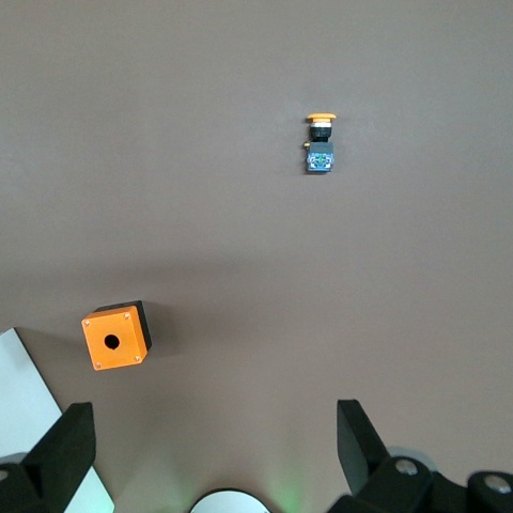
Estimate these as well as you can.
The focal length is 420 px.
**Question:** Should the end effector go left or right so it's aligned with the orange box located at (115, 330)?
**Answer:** left

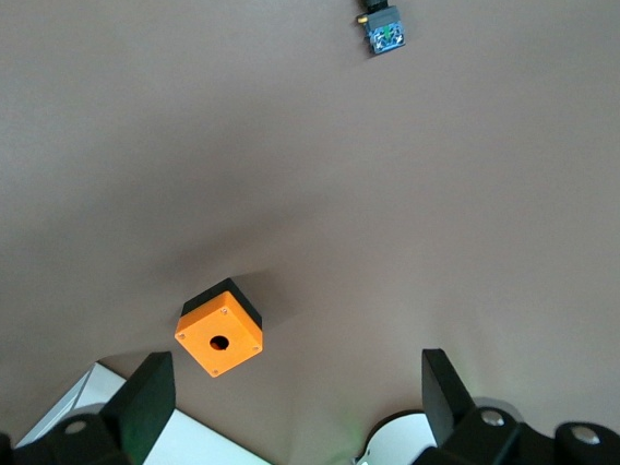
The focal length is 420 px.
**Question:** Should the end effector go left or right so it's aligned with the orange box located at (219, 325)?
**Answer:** left

